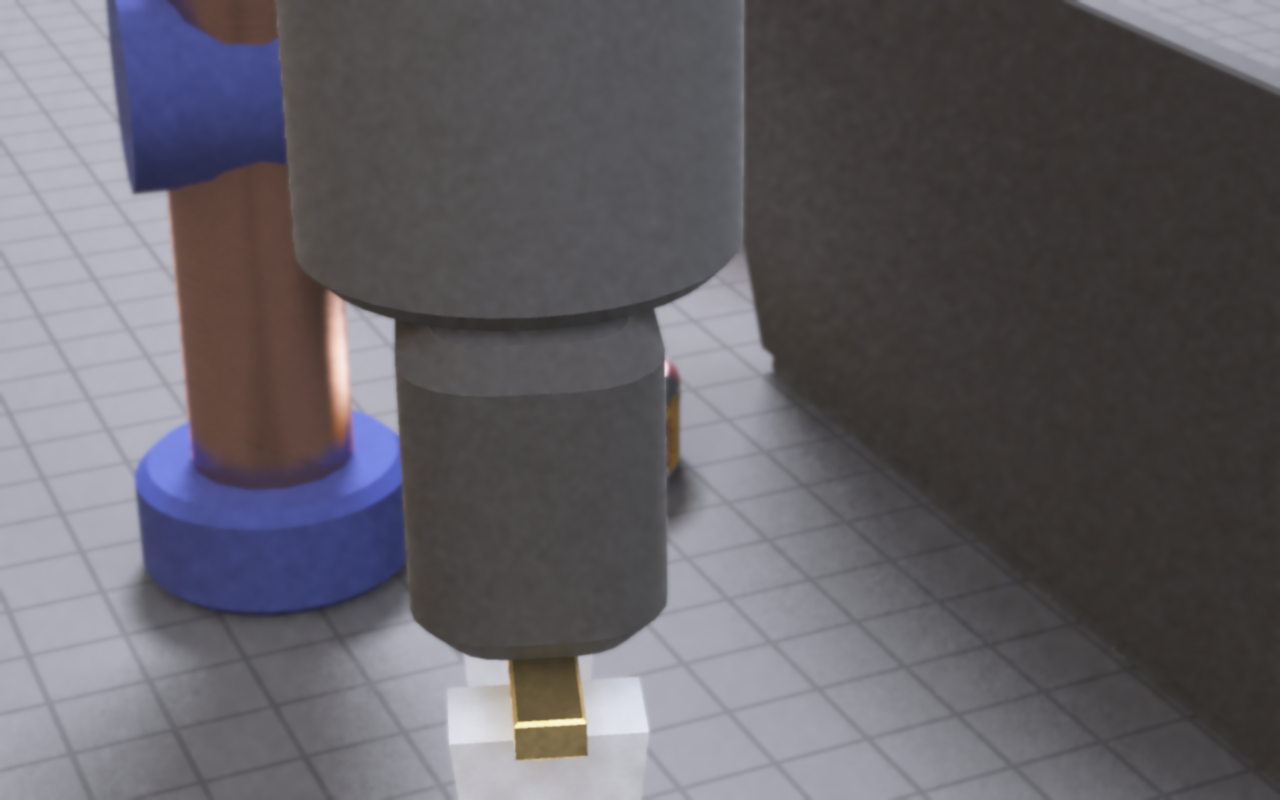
far object the spot at (x=1109, y=239) vs the spot at (x=343, y=414): spot at (x=343, y=414)
the spot at (x=774, y=152) vs the spot at (x=664, y=412) closest: spot at (x=664, y=412)
lens-to-spot at (x=158, y=378) distance (mm): 858
camera range to the spot at (x=1059, y=340) (mm): 644
camera depth of the spot at (x=54, y=149) (mm): 1090
the spot at (x=1059, y=340) ↔ the spot at (x=664, y=412) distance (mm): 338
